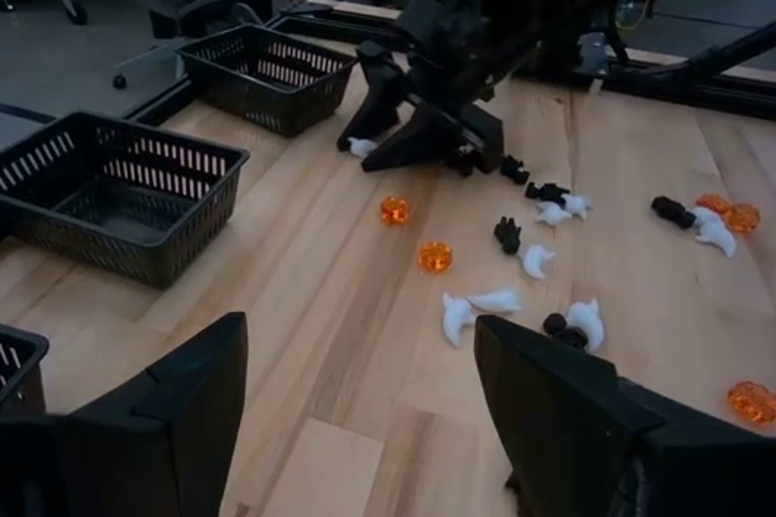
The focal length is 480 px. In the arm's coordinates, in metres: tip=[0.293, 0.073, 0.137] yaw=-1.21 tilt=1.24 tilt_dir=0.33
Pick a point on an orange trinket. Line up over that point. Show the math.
Orange trinket: at (754, 402)
Spot straight below the gripper: below the image
Error right in the image ≈ 0.229 m
Error up in the image ≈ 0.079 m
Image right, in the arm's axes = (cos(yaw), sin(yaw)) = (cos(-1.21), sin(-1.21)) = (0.353, -0.936)
Image up, in the arm's axes = (-sin(yaw), cos(yaw)) = (0.936, 0.353)
Move = error right × image right + error up × image up = 0.229 × (0.353, -0.936) + 0.079 × (0.936, 0.353) = (0.155, -0.186) m
Goal = tip + move = (0.293, 0.073) + (0.155, -0.186) = (0.448, -0.113) m
Length of the move = √(0.155² + (-0.186)²) = 0.242 m
Lined up before moving (within 0.02 m)? 0.242 ≥ 0.02, so no
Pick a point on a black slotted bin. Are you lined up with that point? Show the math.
Black slotted bin: at (110, 189)
Spot straight below the gripper: below the image
Error right in the image ≈ -0.187 m
Error up in the image ≈ 0.258 m
Image right, in the arm's axes = (cos(yaw), sin(yaw)) = (cos(-1.21), sin(-1.21)) = (0.353, -0.936)
Image up, in the arm's axes = (-sin(yaw), cos(yaw)) = (0.936, 0.353)
Move = error right × image right + error up × image up = -0.187 × (0.353, -0.936) + 0.258 × (0.936, 0.353) = (0.175, 0.266) m
Goal = tip + move = (0.293, 0.073) + (0.175, 0.266) = (0.468, 0.339) m
Length of the move = √(0.175² + 0.266²) = 0.318 m
Lined up (within 0.02 m)? 0.318 ≥ 0.02, so no
